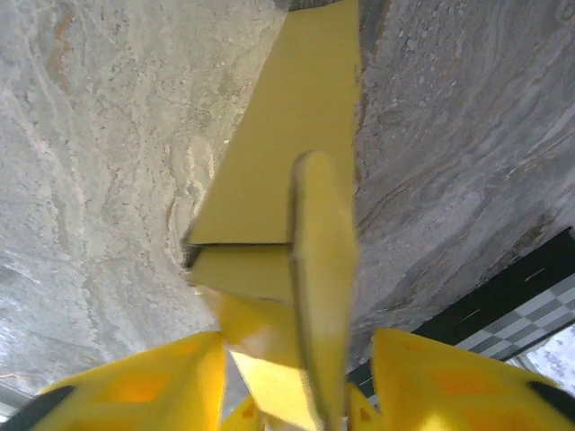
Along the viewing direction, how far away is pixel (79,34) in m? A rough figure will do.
0.14 m
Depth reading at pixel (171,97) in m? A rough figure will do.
0.16 m
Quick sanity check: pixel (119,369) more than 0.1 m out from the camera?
no
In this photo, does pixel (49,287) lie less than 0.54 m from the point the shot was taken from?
yes
